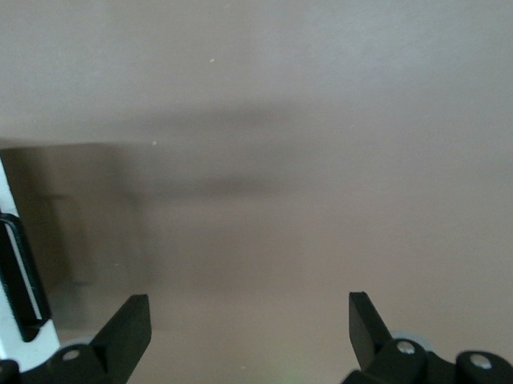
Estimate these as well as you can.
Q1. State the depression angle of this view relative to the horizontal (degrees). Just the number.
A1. 69

